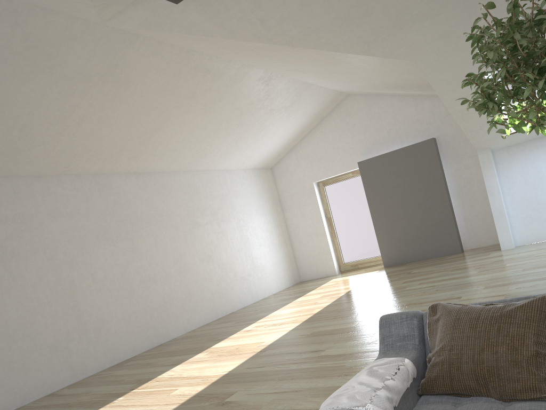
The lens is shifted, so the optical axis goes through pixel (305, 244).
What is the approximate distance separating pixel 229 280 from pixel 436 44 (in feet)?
18.5

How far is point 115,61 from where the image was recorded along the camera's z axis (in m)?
5.31

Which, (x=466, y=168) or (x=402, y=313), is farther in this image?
(x=466, y=168)

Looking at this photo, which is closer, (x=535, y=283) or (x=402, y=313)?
(x=402, y=313)

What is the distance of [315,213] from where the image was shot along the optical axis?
10.8 m

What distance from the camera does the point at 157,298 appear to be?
24.9ft

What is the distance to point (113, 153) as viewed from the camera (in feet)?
22.6

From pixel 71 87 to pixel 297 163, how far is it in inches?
237

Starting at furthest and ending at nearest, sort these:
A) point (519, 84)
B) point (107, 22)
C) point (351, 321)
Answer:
point (351, 321)
point (107, 22)
point (519, 84)

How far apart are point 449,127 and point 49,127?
22.2ft

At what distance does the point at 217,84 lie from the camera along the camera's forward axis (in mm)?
6839

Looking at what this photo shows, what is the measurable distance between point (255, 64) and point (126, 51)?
1.97m

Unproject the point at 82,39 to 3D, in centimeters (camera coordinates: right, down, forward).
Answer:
(-225, -207, 479)

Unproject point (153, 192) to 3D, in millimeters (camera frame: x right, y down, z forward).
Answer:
(-2562, -861, 7951)

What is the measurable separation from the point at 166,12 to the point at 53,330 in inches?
162

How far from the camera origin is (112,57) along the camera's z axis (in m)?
5.24

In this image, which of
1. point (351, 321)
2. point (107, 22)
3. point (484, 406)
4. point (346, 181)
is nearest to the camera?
point (484, 406)

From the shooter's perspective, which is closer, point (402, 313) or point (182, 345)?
point (402, 313)

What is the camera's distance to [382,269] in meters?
9.60

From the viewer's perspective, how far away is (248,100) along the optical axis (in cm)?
774

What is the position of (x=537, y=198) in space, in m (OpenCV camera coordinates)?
(3.78, -0.75, 7.73)

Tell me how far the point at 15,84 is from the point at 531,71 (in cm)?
487

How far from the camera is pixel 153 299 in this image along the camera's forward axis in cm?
752
